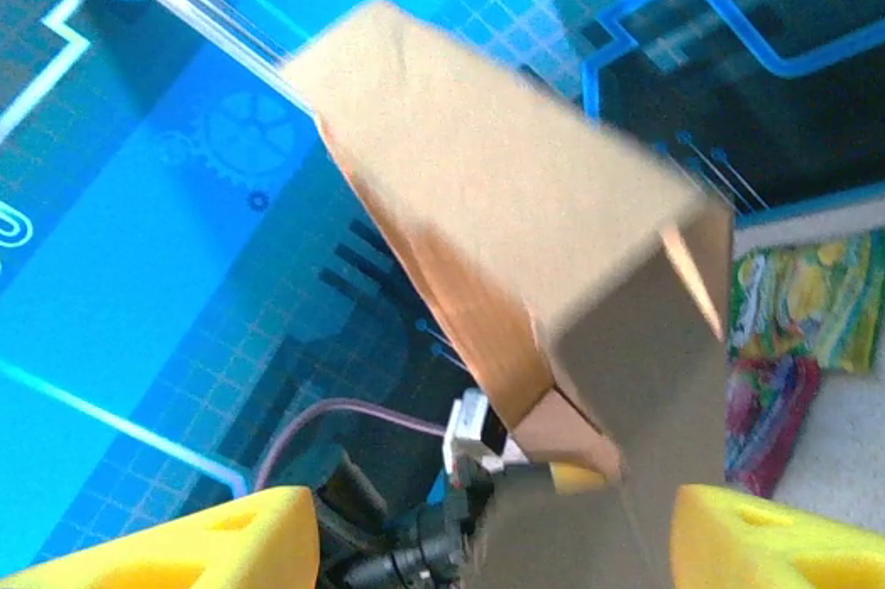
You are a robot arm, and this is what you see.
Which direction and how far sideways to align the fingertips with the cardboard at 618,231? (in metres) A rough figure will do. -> 0.03 metres to the right
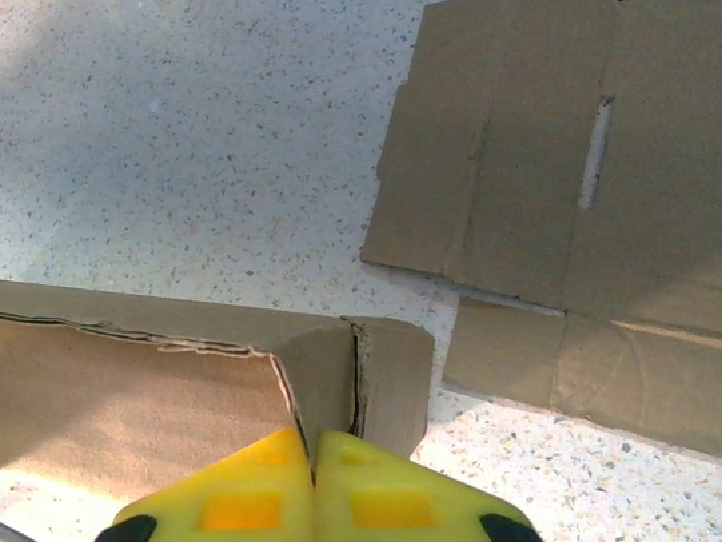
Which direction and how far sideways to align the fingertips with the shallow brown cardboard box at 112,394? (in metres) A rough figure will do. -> 0.05 metres to the left
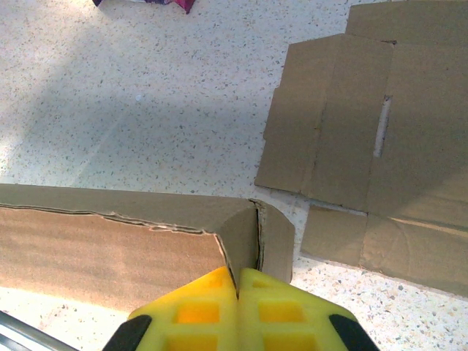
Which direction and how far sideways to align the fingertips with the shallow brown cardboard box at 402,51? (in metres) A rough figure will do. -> 0.16 metres to the right
